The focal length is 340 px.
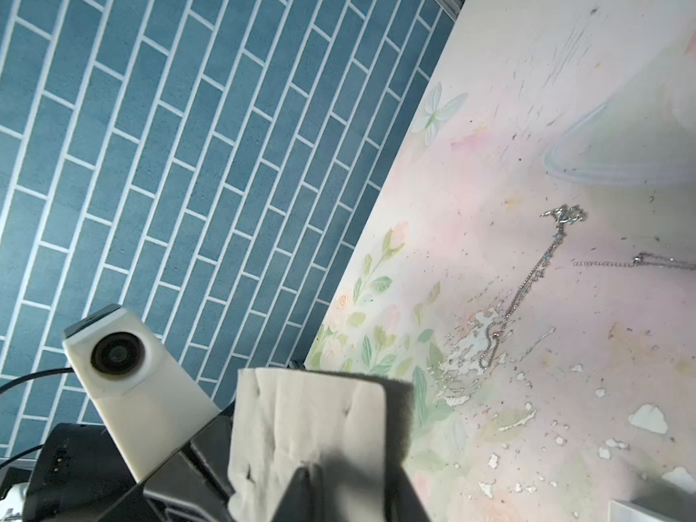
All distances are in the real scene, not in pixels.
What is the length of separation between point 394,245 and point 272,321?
0.977 feet

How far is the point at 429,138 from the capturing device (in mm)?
565

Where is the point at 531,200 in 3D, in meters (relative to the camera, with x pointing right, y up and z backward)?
(0.196, 0.059, -0.370)

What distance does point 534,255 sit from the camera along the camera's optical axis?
1.127 ft

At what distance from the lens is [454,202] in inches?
18.17

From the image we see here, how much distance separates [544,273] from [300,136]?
1.488 feet

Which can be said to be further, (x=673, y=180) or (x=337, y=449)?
(x=673, y=180)

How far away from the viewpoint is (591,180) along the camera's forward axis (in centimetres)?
32.6

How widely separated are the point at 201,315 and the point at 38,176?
30.1cm

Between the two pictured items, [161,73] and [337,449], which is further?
[161,73]

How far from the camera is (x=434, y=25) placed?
0.665 metres

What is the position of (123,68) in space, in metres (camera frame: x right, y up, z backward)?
(-0.322, 0.254, -0.494)

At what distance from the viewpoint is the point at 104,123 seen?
49.9 centimetres

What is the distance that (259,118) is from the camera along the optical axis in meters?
0.584

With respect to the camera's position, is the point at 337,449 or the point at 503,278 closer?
the point at 337,449

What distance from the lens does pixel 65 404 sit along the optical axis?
547mm

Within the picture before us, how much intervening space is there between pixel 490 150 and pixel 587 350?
26.1 cm
